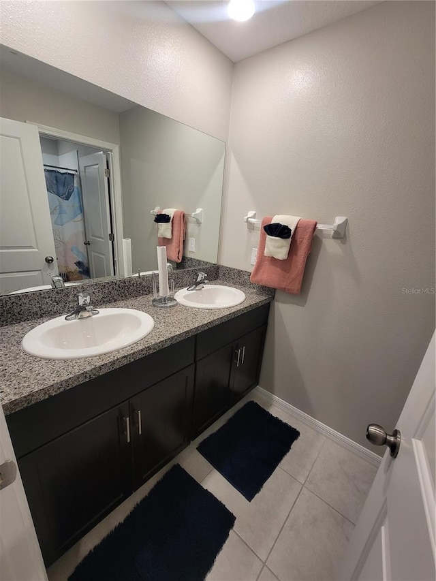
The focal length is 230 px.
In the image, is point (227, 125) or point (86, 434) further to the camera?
point (227, 125)

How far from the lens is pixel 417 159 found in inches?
42.2

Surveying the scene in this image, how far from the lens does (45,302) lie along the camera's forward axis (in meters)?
1.08

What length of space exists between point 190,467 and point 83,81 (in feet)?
6.61

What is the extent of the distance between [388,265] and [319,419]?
1.13m

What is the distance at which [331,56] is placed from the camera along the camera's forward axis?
3.98ft

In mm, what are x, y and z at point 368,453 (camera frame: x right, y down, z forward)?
(942, 1020, 1455)

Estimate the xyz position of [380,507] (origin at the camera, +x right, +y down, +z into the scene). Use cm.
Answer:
(41, 55, 59)

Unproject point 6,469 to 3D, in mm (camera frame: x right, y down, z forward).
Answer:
(-385, 326, 424)

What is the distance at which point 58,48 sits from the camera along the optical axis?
933 millimetres

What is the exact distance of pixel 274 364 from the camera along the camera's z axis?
5.89 ft

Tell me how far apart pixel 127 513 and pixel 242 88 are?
8.30 ft

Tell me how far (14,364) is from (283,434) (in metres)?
1.58

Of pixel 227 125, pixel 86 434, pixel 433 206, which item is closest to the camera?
pixel 86 434

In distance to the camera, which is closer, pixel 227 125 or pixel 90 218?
pixel 90 218

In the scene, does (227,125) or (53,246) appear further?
(227,125)

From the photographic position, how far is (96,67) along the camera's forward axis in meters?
1.04

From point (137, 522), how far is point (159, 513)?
0.33 ft

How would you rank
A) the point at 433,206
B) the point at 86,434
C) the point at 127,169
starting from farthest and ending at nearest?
1. the point at 127,169
2. the point at 433,206
3. the point at 86,434

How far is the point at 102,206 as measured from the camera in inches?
48.7

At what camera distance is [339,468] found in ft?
4.66

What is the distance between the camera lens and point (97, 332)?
1121mm

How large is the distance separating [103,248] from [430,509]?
4.74ft
